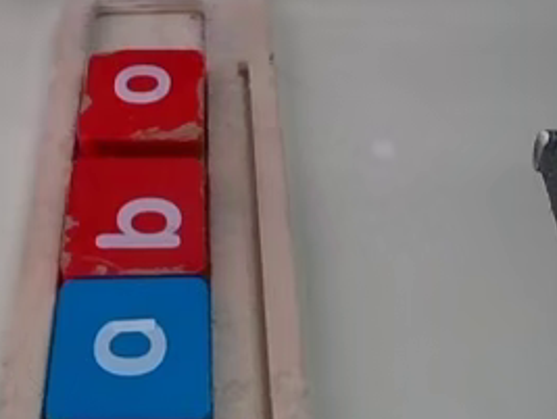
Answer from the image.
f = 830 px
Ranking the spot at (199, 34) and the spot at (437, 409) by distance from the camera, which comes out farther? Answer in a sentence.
Depth comparison of the spot at (199, 34) and the spot at (437, 409): the farther is the spot at (199, 34).
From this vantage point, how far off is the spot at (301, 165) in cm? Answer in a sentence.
The z-distance from the camera to the spot at (301, 165) is 20.3 cm.
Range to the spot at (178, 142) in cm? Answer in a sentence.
The spot at (178, 142) appears at a camera distance of 19.2 cm.
